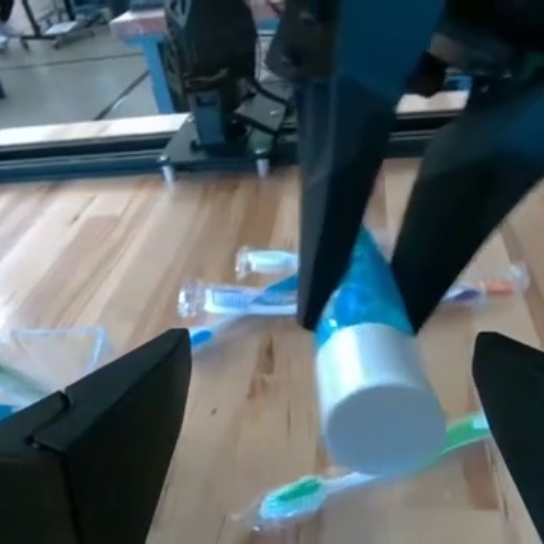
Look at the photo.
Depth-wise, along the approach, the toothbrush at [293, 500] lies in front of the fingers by 8cm.
